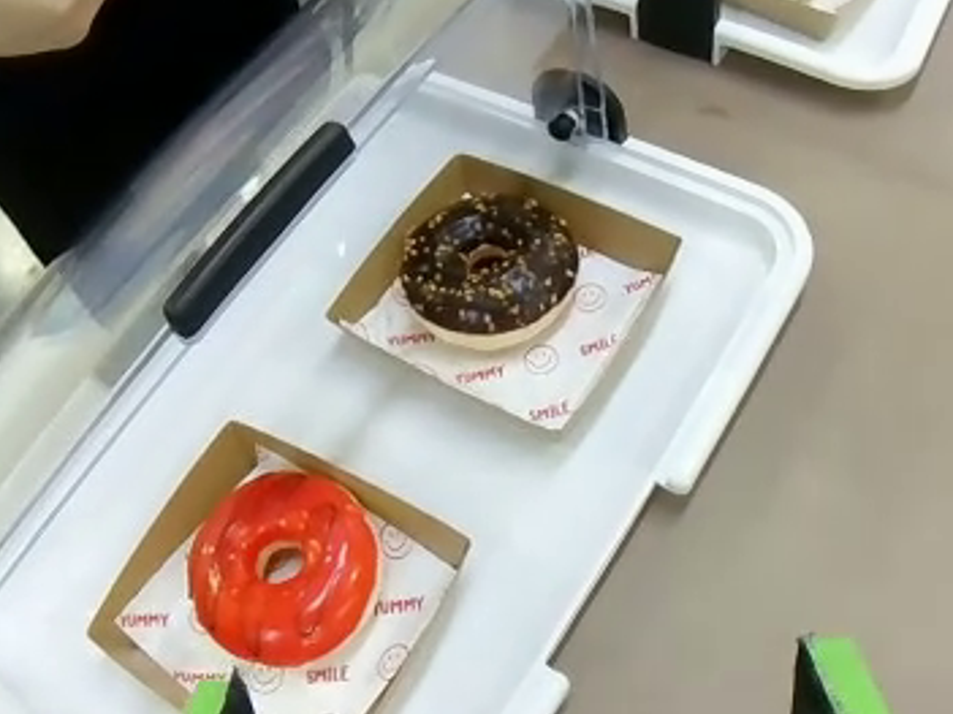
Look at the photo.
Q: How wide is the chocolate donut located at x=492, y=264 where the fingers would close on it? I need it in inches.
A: 3.6 in
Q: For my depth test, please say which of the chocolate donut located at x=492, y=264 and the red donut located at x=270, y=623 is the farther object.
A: the chocolate donut
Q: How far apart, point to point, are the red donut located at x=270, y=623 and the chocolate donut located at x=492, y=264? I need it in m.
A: 0.210 m
